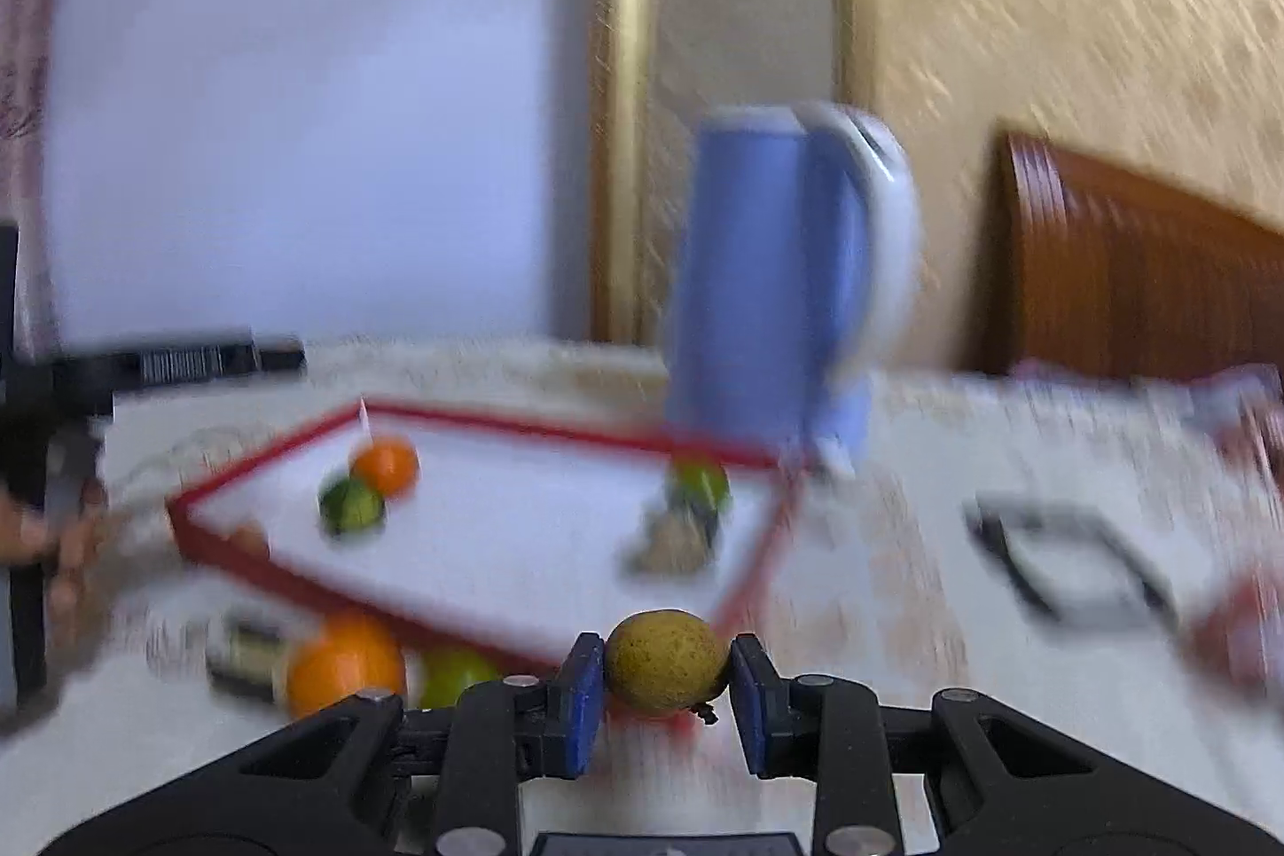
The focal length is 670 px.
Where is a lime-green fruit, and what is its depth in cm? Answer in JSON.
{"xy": [699, 482], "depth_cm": 33.6}
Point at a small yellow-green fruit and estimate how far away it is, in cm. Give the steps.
Location: (666, 670)
Endpoints: (665, 609), (665, 713)
Span in the image = 713 - 609 = 104 px
Real span ≈ 2.1 cm
Depth = focal length × real span / span in the image = 670 × 2.1 / 104 = 13.5 cm
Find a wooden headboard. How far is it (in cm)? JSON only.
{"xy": [1189, 282], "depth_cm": 89.5}
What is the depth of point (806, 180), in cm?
36.2
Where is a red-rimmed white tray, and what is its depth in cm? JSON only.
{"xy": [497, 522], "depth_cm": 35.2}
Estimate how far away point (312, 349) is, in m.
0.724
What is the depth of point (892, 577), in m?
0.314
